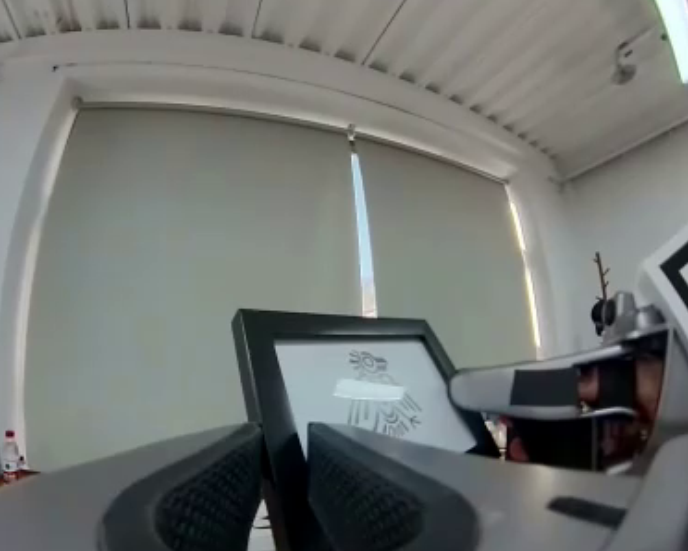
depth reading for the spot at pixel (x=492, y=228) (cm) = 246
depth reading for the spot at pixel (x=516, y=300) (cm) = 238
depth reading for the spot at pixel (x=306, y=84) (cm) = 162
depth reading for the spot at pixel (x=470, y=150) (cm) = 236
depth reading for the spot at pixel (x=533, y=272) (cm) = 254
depth reading for the spot at pixel (x=135, y=361) (cm) = 102
